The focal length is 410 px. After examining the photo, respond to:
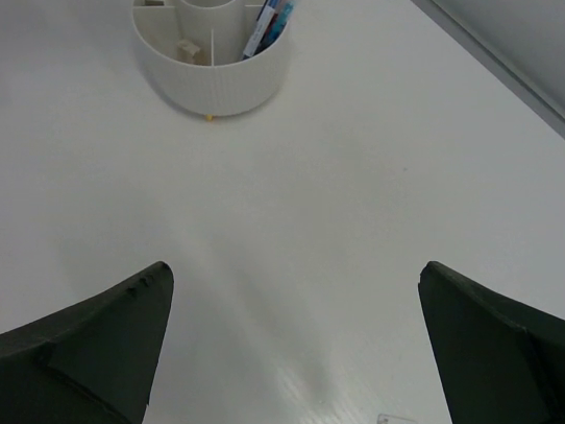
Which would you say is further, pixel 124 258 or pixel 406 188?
pixel 406 188

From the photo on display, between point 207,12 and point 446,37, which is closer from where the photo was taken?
point 207,12

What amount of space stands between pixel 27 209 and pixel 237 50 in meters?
0.25

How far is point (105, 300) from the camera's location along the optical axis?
0.11m

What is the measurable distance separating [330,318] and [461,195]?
190 millimetres

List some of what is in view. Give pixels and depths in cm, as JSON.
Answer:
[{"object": "round white tub", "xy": [213, 70], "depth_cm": 36.1}]

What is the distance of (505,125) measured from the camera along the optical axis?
45.8 centimetres

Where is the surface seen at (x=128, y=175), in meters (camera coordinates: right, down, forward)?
(-0.153, -0.036, 0.416)

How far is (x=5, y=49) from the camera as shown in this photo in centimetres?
47.1

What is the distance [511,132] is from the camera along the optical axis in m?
0.45

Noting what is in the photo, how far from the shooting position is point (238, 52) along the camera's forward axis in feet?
1.32

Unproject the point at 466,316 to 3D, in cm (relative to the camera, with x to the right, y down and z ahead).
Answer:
(4.9, 2.8, 10.6)

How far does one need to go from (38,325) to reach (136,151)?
1.175ft

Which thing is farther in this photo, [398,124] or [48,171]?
[398,124]

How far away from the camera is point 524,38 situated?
0.50m

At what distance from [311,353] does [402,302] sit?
9.7cm

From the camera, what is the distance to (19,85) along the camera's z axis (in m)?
0.45

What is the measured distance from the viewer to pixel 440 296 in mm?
126
